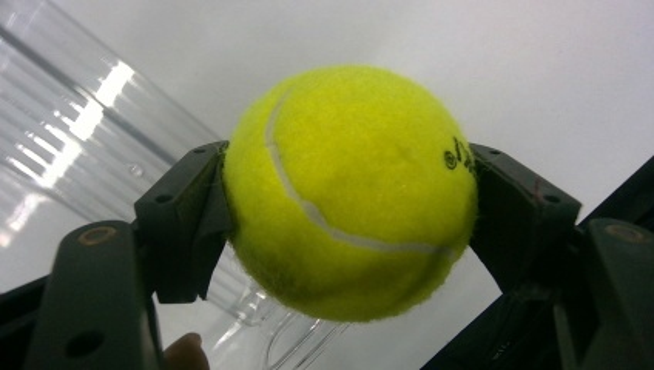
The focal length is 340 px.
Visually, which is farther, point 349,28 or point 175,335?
point 175,335

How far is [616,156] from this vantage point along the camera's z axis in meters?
0.219

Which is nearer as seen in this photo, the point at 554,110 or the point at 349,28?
the point at 349,28

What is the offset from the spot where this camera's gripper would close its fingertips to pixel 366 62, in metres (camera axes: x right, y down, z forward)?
(0.018, -0.066, 0.085)

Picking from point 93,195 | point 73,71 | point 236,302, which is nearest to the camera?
point 73,71

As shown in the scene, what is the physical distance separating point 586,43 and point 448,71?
85mm

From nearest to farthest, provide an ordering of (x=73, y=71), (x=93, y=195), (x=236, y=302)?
1. (x=73, y=71)
2. (x=93, y=195)
3. (x=236, y=302)

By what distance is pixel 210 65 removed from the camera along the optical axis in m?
0.188

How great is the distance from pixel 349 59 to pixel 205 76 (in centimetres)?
8.2

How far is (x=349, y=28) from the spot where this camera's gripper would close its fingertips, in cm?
11.5

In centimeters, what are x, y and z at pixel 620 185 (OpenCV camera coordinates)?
(19.9, 0.0, 22.6)

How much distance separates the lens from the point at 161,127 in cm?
19.5

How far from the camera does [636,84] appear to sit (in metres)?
0.206

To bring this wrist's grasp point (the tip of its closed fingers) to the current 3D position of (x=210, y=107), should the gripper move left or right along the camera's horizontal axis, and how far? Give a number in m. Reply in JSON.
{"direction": "left", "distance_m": 0.072}

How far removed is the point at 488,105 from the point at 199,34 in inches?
6.83

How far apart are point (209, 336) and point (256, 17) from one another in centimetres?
21.2

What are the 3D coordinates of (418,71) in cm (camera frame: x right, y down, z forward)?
(5.4, -6.7, 19.6)

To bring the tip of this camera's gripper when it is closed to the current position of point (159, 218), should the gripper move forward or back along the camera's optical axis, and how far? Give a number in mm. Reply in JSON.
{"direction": "back", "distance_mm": 46}

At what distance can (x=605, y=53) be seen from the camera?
0.200 m

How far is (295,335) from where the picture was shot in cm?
24.1

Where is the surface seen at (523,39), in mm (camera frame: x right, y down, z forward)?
(115, -86, 195)

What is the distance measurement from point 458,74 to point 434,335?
0.611 feet

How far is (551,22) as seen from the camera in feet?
0.634

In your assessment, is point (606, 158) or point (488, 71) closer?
point (488, 71)

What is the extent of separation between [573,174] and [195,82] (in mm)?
246

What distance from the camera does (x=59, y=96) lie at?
0.187 m

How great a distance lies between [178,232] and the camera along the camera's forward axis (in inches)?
2.48
